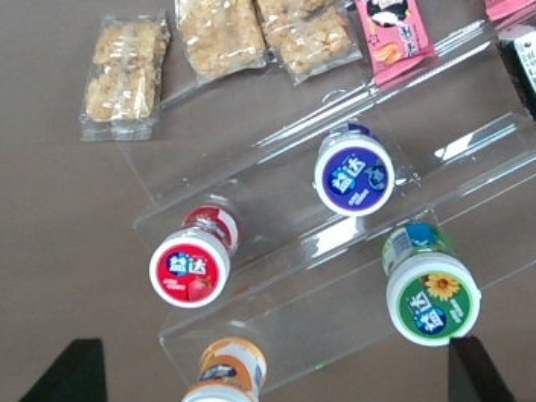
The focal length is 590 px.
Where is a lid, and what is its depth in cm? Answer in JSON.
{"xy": [431, 293], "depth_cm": 34.8}
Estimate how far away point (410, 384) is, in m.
0.612
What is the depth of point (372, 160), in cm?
39.8
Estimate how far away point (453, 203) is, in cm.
57.7
